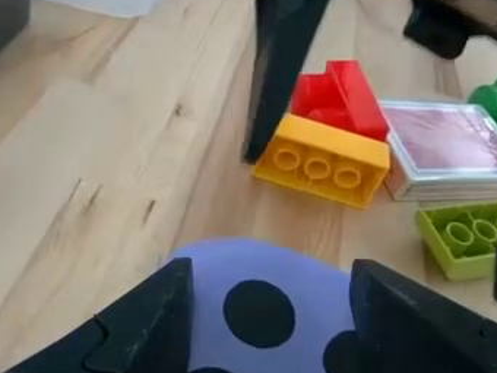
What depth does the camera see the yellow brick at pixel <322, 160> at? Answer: That's 23.6cm.
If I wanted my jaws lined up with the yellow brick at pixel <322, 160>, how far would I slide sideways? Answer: 3.3cm to the right, roughly.
